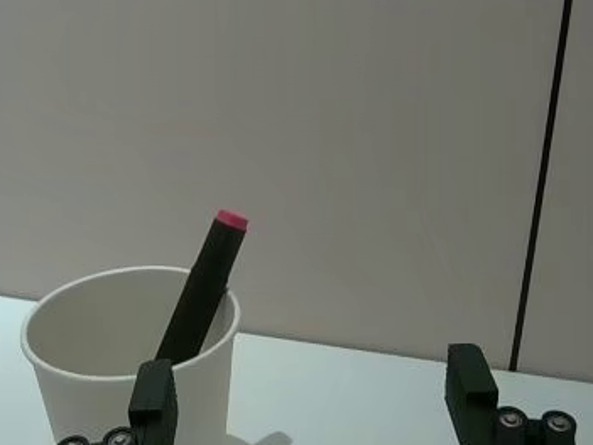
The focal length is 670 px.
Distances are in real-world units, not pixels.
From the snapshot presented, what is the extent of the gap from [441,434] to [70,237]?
0.291 m

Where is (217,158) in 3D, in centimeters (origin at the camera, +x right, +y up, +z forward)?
(-5.2, 4.2, 43.6)

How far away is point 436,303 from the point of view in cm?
44.6

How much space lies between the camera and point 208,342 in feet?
1.017

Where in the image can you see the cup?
[87, 368]

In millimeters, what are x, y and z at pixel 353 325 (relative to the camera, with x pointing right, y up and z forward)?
(40, -71, 470)

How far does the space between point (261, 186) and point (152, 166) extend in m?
0.076

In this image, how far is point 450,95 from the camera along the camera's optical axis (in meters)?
0.382

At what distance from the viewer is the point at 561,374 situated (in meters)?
0.447

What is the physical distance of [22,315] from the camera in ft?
1.601

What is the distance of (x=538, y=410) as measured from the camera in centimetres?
42.0

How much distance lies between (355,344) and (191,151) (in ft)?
0.581

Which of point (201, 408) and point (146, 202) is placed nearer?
point (201, 408)

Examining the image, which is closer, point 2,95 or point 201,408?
point 201,408

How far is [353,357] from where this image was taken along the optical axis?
0.468 metres

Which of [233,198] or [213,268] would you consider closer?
[213,268]

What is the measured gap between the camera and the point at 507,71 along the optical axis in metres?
0.368

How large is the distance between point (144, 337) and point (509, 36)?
251mm
